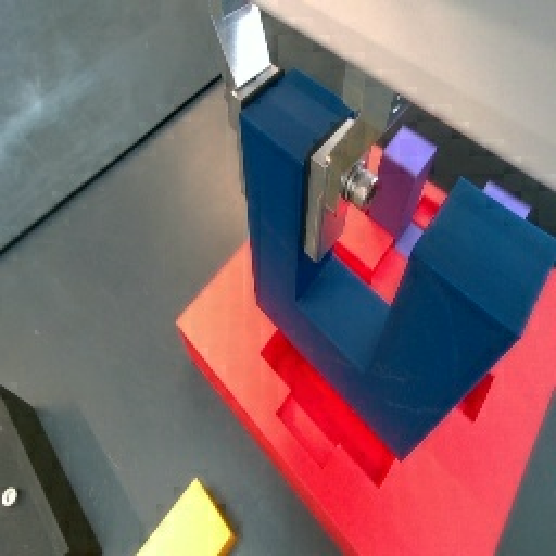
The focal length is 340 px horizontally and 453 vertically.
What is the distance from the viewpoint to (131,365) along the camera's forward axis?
1.008ft

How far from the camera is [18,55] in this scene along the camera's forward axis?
368 mm

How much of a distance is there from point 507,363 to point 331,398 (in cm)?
13.0

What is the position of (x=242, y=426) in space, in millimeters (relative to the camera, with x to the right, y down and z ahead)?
(-25, 93, 282)

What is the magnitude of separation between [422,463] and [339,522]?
6.1 centimetres

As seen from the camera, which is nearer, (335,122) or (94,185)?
(335,122)

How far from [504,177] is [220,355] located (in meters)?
0.318

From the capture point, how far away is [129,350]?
0.313m

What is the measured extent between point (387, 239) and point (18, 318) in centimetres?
35.6

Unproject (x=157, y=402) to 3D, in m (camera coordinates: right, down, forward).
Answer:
(-0.099, 0.081, 0.292)

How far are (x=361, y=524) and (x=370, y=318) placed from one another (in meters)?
0.103

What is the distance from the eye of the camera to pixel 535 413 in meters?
0.226

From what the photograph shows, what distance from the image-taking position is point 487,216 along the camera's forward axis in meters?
0.101

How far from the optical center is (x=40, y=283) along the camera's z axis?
1.140 feet

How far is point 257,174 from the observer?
13.7cm

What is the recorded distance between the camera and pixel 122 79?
0.417m

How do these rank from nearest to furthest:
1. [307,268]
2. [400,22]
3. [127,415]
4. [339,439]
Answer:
[400,22]
[307,268]
[339,439]
[127,415]

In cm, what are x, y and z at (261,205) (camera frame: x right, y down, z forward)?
(-0.4, -2.3, 14.6)

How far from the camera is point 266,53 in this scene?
0.435 ft

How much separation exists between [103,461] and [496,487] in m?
0.285

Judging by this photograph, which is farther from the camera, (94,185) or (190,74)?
(190,74)

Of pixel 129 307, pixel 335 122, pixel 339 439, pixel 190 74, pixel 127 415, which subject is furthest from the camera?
pixel 190 74

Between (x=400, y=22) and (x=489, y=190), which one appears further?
(x=489, y=190)
